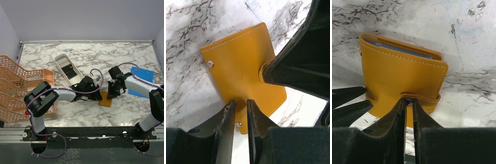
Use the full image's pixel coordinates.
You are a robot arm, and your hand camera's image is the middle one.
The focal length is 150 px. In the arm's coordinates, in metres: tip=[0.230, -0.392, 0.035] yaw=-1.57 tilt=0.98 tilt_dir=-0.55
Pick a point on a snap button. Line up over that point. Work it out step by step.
Snap button: pixel (210, 63)
Where the gripper would land: (231, 99)
Error right in the image ≈ -0.027 m
Error up in the image ≈ 0.038 m
Image right, in the arm's axes = (cos(yaw), sin(yaw)) = (cos(-1.57), sin(-1.57)) = (0.001, -1.000)
Image up, in the arm's axes = (-sin(yaw), cos(yaw)) = (1.000, 0.001)
Move = error right × image right + error up × image up = -0.027 × (0.001, -1.000) + 0.038 × (1.000, 0.001) = (0.038, 0.027) m
Goal = tip + move = (0.230, -0.392) + (0.038, 0.027) = (0.268, -0.365) m
Length of the move = √(0.038² + 0.027²) = 0.047 m
Lined up to begin with (within 0.02 m)? 0.047 ≥ 0.02, so no
